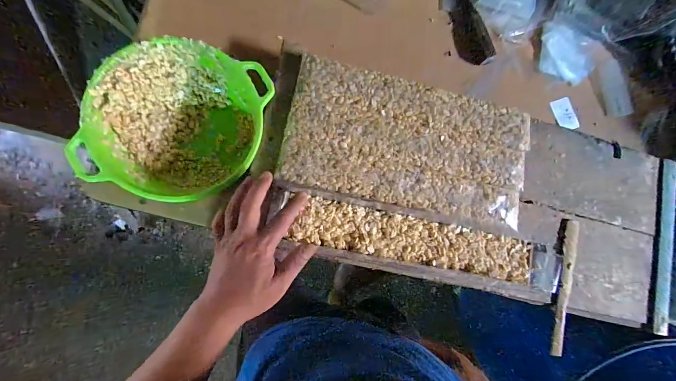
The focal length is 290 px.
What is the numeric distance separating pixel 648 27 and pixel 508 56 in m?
0.30

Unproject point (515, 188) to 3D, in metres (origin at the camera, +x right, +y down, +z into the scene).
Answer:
(0.275, -0.003, 0.454)

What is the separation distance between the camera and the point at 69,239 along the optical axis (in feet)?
4.32

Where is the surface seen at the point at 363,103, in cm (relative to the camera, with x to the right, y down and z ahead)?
(3.7, -12.6, 42.9)

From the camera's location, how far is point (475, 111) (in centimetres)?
45.6

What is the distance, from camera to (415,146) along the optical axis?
433mm

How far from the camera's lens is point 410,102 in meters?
0.44

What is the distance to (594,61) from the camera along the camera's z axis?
589 mm

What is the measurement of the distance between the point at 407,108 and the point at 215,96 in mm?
297

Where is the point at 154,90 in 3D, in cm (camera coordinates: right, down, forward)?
(-25.4, -13.8, 40.8)

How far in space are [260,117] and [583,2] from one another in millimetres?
663

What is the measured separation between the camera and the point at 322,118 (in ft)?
1.36

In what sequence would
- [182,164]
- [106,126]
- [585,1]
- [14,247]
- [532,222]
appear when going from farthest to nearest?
1. [14,247]
2. [585,1]
3. [532,222]
4. [182,164]
5. [106,126]

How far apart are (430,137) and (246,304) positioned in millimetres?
334

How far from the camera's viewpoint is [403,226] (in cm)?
41.6

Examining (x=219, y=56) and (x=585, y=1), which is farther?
(x=585, y=1)

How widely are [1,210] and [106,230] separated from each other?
65.1 cm

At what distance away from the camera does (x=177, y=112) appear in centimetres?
44.4

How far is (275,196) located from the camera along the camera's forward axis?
0.39 meters

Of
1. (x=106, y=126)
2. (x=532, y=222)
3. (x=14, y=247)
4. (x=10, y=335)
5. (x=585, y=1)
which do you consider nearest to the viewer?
(x=106, y=126)

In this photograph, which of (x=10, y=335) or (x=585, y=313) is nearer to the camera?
(x=585, y=313)

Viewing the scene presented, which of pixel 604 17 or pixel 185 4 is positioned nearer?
pixel 185 4

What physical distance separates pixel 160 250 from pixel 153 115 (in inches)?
40.85
